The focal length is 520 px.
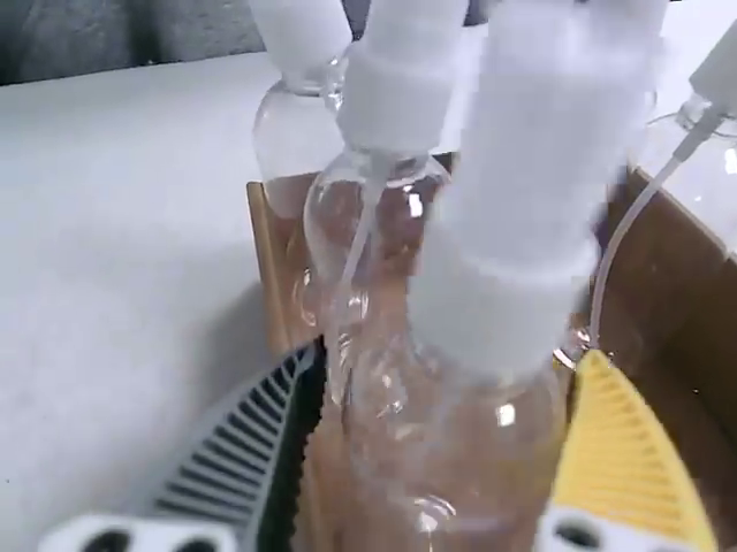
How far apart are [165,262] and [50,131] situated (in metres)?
0.179

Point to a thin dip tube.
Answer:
(357, 248)

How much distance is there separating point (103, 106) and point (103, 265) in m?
0.181

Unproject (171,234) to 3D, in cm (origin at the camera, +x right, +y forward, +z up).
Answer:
(-10.6, 27.5, 2.2)

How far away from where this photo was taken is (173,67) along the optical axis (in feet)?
1.387

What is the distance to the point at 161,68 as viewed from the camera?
42.3 centimetres

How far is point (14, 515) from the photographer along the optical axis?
17.3cm

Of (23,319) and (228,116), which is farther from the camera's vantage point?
(228,116)

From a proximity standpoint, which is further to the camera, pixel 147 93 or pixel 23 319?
pixel 147 93

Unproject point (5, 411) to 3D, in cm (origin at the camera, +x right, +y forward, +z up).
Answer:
(-14.2, 20.1, -5.2)

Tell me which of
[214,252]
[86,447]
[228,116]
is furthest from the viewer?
[228,116]

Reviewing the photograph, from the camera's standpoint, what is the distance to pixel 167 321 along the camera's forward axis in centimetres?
23.1

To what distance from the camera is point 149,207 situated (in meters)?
0.293

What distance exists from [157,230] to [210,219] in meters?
0.028

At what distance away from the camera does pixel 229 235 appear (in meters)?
0.274

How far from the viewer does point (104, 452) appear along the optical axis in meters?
0.188

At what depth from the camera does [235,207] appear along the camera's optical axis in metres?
0.292

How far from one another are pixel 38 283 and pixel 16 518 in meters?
0.118
